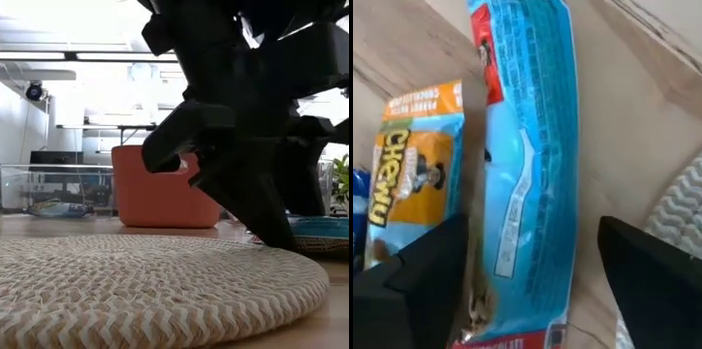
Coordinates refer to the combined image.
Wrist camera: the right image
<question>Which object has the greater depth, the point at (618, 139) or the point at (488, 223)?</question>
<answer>the point at (618, 139)</answer>
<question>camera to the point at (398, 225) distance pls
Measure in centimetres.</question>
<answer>9.6 cm</answer>
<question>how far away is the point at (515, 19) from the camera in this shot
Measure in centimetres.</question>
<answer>8.2 cm</answer>
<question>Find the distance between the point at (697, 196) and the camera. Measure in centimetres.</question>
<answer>10.5 cm</answer>
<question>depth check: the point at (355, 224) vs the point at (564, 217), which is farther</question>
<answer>the point at (355, 224)</answer>
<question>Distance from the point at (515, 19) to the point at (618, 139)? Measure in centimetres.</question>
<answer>5.3 cm</answer>
